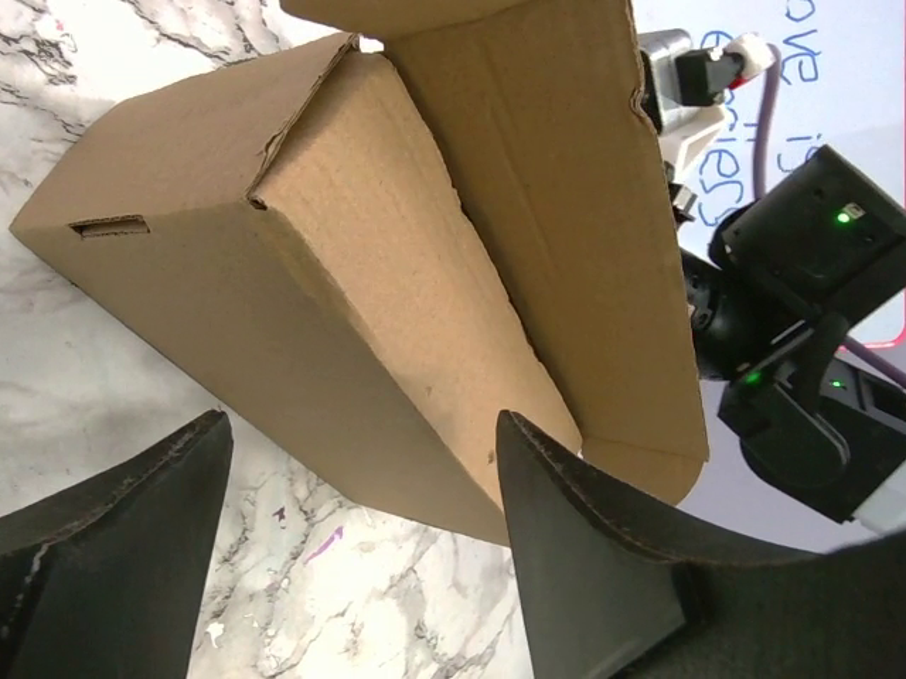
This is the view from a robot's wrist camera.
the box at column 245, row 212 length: 18.6cm
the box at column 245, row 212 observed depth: 10.3cm
